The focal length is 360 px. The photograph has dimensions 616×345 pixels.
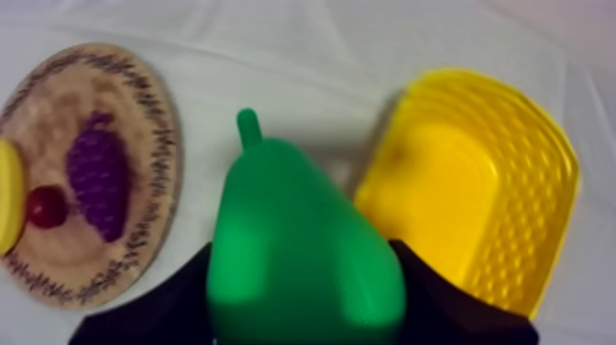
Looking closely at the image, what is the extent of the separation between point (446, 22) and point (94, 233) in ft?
1.492

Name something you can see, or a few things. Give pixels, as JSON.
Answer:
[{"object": "green pear", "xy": [302, 249]}]

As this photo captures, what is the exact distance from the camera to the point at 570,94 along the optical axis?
0.362 meters

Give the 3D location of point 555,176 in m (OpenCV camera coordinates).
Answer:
(0.215, 0.002, 0.270)

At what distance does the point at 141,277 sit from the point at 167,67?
8.74 inches

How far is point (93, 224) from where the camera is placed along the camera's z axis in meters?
0.291

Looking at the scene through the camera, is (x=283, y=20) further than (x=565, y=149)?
Yes

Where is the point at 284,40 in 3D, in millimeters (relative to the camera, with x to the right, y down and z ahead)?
(-35, -140, 357)

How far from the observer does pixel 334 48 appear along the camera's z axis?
35.8 cm

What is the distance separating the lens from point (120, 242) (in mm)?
315

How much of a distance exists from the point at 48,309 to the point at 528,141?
54.0 cm

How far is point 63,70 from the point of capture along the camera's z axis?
0.340m

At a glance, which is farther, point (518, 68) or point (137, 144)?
point (518, 68)

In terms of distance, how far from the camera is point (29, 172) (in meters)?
0.327

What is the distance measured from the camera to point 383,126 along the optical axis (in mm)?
348

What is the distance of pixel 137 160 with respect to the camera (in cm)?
32.7

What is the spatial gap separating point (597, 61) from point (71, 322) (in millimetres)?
745

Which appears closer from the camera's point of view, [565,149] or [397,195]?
[565,149]
